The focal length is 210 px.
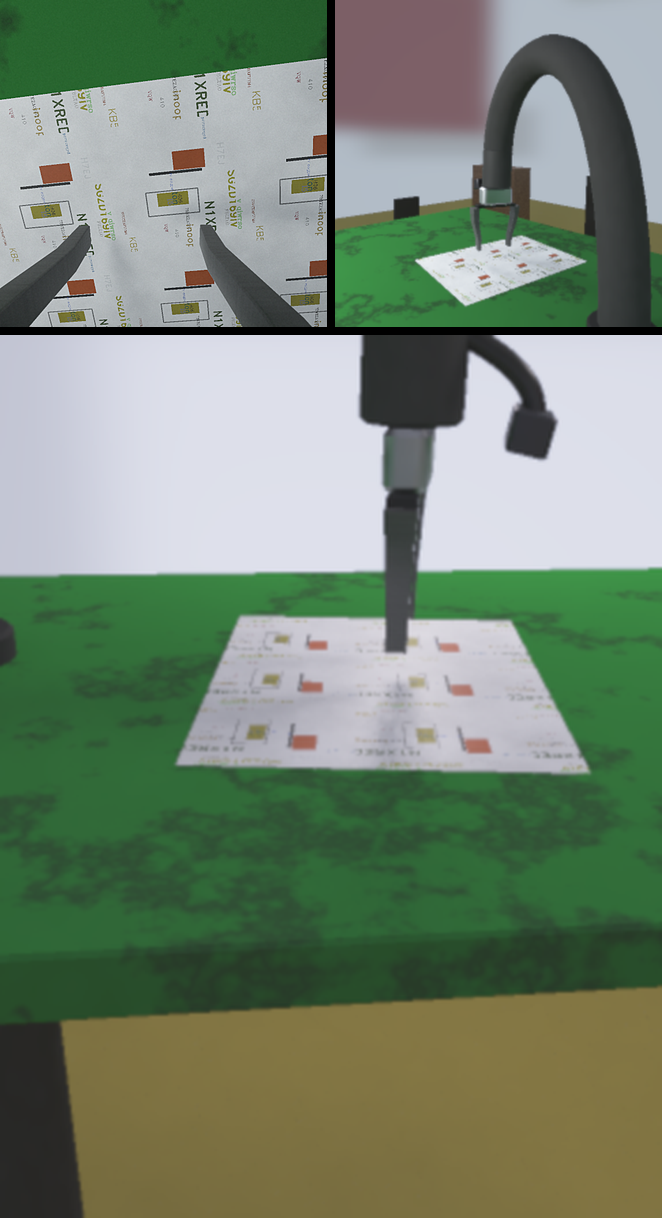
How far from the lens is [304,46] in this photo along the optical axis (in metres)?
0.125

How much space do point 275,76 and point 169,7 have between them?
0.077 metres

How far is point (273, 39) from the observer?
4.92 inches

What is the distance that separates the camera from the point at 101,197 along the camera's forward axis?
0.486ft

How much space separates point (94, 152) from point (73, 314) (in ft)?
0.449

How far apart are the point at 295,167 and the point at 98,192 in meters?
0.136

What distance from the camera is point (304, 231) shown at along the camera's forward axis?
14.9 centimetres

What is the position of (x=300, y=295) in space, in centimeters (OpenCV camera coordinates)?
(10.6, 10.2, 16.0)

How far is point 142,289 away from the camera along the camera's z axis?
16.3 cm

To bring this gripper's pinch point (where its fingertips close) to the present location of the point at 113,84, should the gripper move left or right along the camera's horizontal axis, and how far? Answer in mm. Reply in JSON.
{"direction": "left", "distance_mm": 21}

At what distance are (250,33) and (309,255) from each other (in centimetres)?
15.9

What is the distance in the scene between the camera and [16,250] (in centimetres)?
15.9

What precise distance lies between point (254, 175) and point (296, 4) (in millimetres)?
104

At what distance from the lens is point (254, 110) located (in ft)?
0.437

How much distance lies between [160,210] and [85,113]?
0.084 meters

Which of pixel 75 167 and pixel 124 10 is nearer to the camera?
pixel 124 10

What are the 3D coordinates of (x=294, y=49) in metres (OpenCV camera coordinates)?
(0.079, -0.069, 0.126)

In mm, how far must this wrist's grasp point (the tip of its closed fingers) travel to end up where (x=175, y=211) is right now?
33

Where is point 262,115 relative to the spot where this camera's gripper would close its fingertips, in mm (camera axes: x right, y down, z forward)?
(75, -74, 10)

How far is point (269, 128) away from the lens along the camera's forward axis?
13.5cm

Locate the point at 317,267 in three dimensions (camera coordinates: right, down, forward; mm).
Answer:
(115, 78, 155)

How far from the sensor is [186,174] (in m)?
0.143
